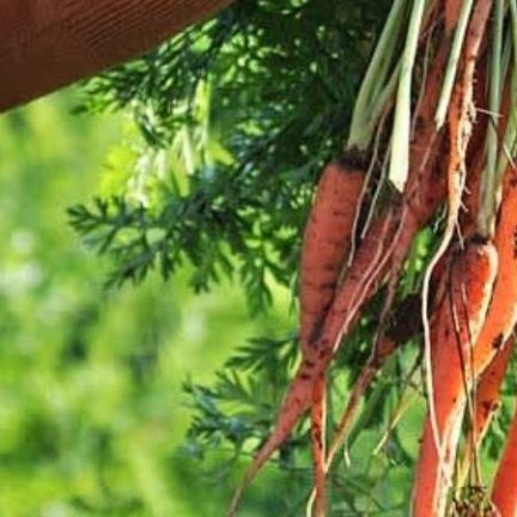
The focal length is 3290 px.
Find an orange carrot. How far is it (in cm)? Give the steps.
Pixel: (318, 280)
Edges: (232, 510), (347, 154)
Span in the image = √((347 - 232)² + (510 - 154)²) = 374 px
Actual span ≈ 16.0 cm
Distance from the camera = focal length × actual span / span in the image = 3290 × 16.0 / 374 = 140.7 cm
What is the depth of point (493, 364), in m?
1.438
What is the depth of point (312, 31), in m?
1.520
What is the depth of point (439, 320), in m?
1.400
